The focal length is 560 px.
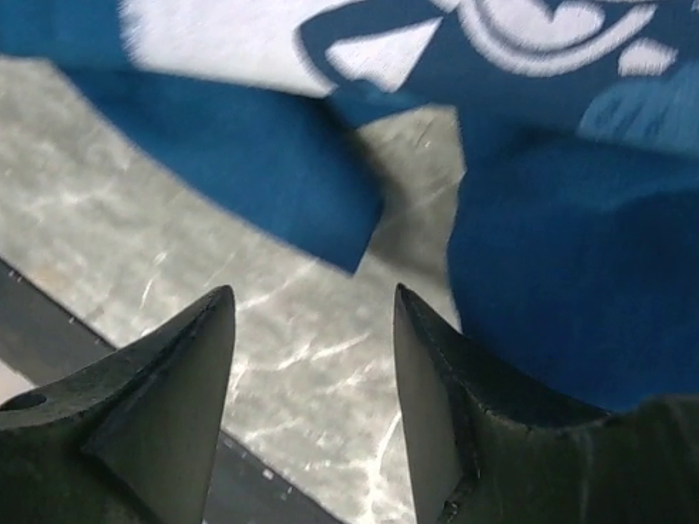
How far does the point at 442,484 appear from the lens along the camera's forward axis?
8.5 cm

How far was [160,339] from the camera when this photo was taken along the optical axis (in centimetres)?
10.6

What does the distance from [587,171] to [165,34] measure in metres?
0.085

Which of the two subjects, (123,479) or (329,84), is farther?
(329,84)

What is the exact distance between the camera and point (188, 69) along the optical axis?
0.377ft

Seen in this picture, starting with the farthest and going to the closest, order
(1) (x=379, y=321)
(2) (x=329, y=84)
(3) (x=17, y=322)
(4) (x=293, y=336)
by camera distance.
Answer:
(3) (x=17, y=322) > (4) (x=293, y=336) > (1) (x=379, y=321) > (2) (x=329, y=84)

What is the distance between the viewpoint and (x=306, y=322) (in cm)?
20.0

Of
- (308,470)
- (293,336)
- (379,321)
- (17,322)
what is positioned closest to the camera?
(379,321)

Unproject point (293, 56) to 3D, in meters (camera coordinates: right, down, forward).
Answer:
(-0.010, -0.037, 0.098)

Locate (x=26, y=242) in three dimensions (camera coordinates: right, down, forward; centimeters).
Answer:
(-16.8, -1.0, 28.3)

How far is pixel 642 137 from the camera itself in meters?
0.081

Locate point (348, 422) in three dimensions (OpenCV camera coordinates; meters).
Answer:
(-0.001, 0.063, 0.224)

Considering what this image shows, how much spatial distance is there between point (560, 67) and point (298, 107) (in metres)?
0.071

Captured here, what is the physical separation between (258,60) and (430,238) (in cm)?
6.9

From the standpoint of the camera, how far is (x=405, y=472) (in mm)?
224

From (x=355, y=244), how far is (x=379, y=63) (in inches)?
2.45

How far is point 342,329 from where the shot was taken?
192 millimetres

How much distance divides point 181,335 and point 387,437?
0.421 ft

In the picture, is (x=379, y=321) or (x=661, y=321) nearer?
(x=661, y=321)

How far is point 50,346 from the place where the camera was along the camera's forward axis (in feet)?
1.119

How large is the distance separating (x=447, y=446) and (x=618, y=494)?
0.042 metres

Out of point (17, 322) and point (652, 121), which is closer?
point (652, 121)

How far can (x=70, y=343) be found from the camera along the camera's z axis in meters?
0.323
